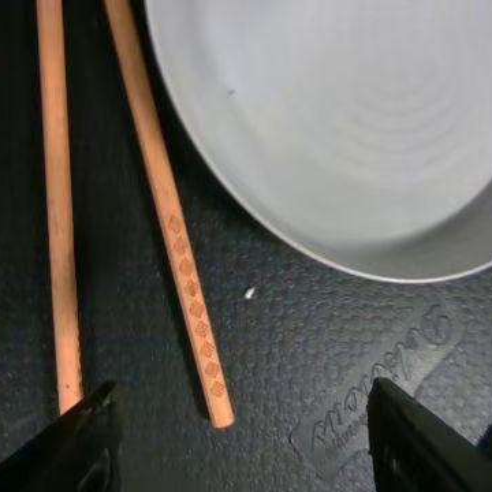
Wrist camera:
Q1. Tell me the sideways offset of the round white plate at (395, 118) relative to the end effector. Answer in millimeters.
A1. 57 millimetres to the right, approximately.

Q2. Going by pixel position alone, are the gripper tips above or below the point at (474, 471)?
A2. In the image, the gripper tips are above the point at (474, 471).

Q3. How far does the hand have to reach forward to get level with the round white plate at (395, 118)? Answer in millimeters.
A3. The round white plate at (395, 118): 107 millimetres.

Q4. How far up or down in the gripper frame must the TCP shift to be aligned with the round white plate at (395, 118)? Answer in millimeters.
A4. Roughly 41 millimetres up.

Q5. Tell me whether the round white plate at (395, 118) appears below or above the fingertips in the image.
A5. The round white plate at (395, 118) appears above the fingertips in the image.

